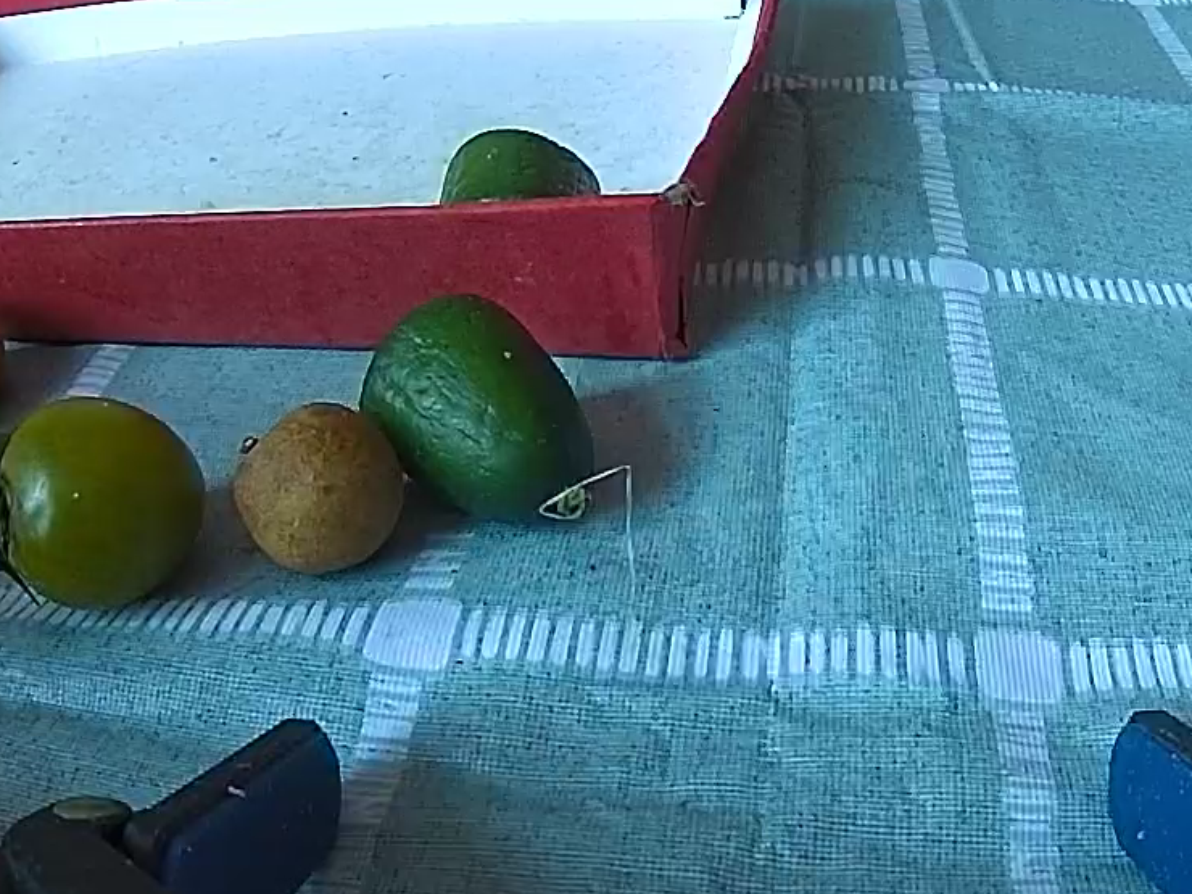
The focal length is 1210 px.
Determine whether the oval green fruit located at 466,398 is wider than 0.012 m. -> yep
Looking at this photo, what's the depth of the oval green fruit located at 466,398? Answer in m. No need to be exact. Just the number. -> 0.18
